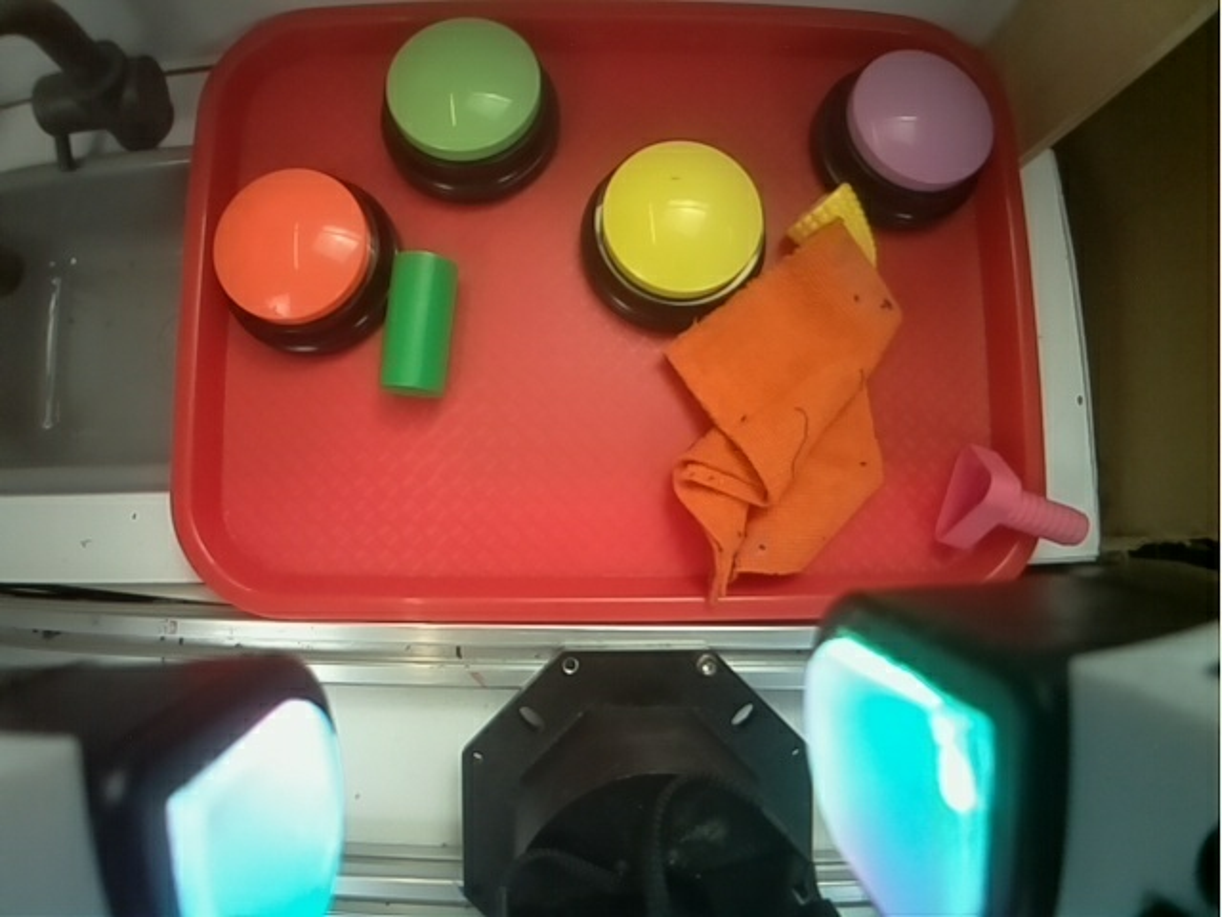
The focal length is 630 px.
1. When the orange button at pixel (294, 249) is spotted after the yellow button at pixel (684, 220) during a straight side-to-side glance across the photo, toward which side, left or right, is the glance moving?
Left
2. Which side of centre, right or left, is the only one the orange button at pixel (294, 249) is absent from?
Right
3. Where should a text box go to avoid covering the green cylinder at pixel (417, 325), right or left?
Right
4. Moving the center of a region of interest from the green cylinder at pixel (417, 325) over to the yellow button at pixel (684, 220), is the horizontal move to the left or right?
Right
